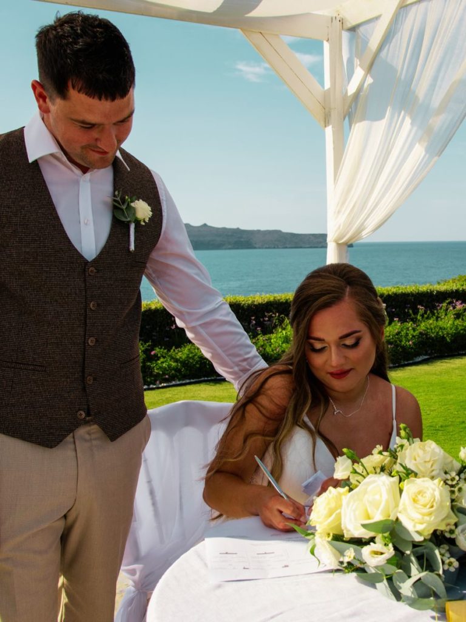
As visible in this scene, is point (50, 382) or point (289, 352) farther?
point (289, 352)

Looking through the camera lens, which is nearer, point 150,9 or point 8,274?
point 8,274

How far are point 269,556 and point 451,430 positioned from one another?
363 centimetres

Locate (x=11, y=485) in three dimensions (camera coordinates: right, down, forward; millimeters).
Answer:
(-508, 398, 1626)

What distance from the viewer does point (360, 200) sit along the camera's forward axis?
15.7 feet

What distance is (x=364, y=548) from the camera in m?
1.20

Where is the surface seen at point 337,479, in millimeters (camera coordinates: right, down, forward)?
(246, 398, 1680)

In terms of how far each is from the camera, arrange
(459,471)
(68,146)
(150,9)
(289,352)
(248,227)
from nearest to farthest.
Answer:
(459,471)
(68,146)
(289,352)
(150,9)
(248,227)

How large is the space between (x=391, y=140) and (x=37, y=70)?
3.38 meters

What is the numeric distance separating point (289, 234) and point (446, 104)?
71444 mm

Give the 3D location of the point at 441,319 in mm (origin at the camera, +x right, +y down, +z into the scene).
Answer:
(2547, 100, 8680)

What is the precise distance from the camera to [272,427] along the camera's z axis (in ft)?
6.58

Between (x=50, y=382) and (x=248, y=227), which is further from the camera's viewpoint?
(x=248, y=227)

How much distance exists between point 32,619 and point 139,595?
2.80ft

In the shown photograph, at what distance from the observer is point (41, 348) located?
5.38 feet

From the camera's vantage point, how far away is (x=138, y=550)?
2.43 meters

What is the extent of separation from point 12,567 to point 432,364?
6.35 meters

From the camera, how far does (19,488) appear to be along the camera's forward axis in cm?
163

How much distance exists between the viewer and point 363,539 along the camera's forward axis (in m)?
1.27

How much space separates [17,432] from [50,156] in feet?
2.16

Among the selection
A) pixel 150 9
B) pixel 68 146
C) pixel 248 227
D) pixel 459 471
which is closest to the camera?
pixel 459 471

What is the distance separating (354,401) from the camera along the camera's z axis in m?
2.08

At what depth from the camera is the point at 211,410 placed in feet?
7.88
